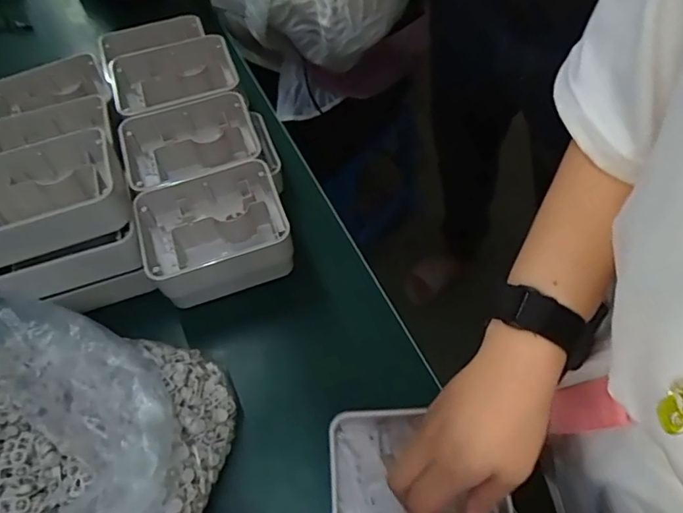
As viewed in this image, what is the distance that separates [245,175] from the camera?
493 millimetres

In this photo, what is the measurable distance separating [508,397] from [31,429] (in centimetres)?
36.6

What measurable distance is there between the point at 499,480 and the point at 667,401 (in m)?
0.12

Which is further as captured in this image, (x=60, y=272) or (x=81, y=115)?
(x=81, y=115)

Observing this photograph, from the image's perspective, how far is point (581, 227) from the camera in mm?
307

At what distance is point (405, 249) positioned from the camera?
4.224 ft

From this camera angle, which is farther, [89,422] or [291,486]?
[291,486]

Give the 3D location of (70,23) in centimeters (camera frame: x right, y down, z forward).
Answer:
(-37.5, -32.2, 71.7)

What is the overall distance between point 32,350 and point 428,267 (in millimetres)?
1012

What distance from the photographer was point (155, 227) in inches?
19.34

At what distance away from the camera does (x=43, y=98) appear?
1.964ft

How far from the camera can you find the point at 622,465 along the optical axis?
32.0 cm

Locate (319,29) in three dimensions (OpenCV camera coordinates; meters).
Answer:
(-0.029, -0.298, 0.680)

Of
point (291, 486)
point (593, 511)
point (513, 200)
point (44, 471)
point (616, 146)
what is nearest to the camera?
point (616, 146)

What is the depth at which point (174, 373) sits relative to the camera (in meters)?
0.43

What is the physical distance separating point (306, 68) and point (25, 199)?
1.639 ft

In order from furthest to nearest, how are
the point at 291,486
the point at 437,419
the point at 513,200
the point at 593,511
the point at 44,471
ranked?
the point at 513,200
the point at 291,486
the point at 44,471
the point at 593,511
the point at 437,419

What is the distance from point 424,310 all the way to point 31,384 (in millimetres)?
997

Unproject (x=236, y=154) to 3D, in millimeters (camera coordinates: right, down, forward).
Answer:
(-111, -107, 547)

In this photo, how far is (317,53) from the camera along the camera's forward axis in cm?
70.4

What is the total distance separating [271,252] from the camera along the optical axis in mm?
453

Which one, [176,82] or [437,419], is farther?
[176,82]

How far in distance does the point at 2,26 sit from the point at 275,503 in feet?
2.24
